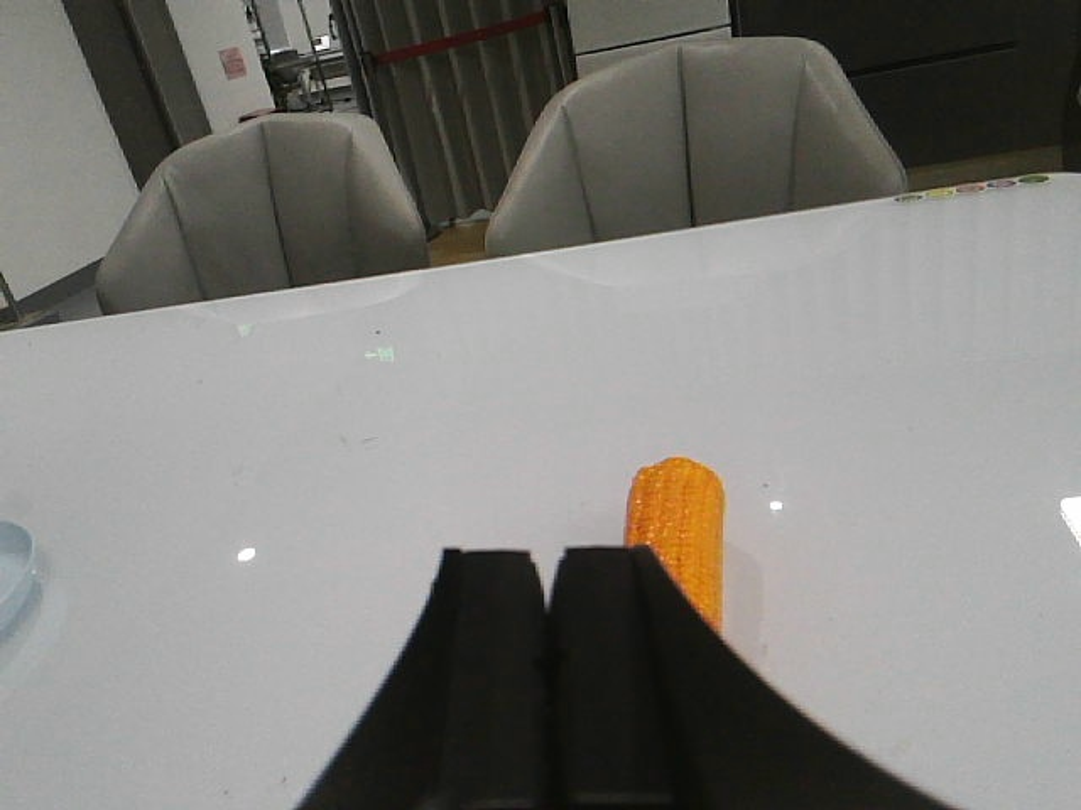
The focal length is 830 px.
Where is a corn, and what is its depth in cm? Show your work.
Position in the image: (679, 532)
Edges: (625, 542), (723, 544)
Size in the image = √((723 - 625)² + (544 - 542)²) = 98 px
Physical size ≈ 4.5 cm
Distance from the camera = focal length · physical size / size in the image = 830 · 4.5 / 98 = 38.1 cm
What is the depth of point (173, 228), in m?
1.225
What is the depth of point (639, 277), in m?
0.772
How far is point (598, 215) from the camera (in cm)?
103.7
